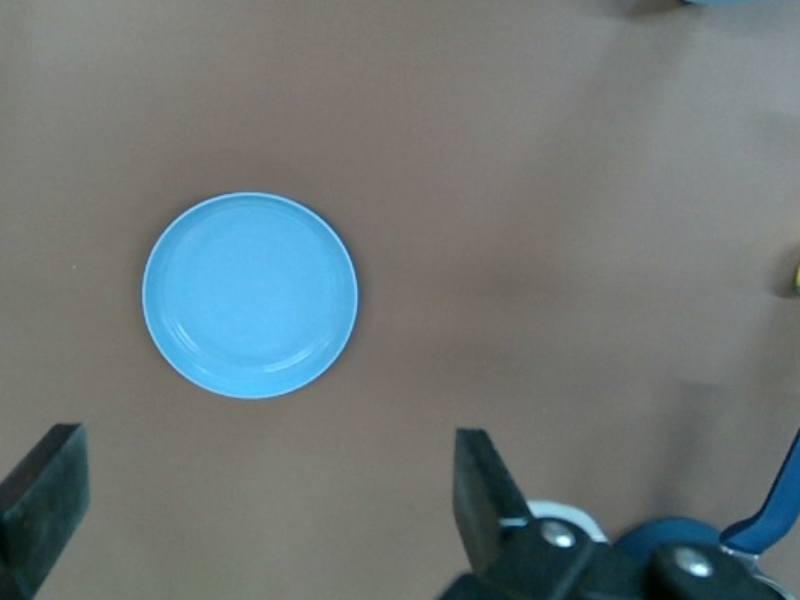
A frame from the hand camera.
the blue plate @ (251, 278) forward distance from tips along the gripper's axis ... 43.0cm
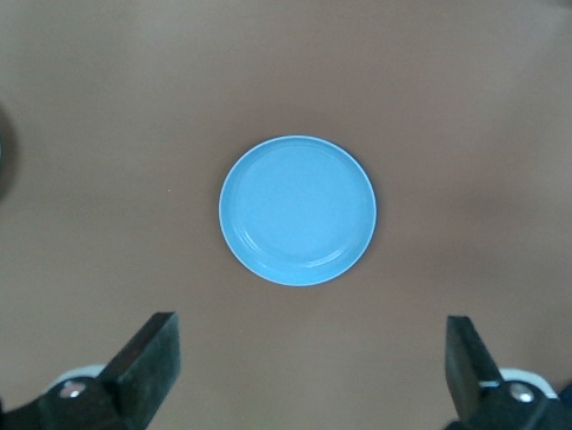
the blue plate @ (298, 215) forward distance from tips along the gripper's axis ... 43.2cm
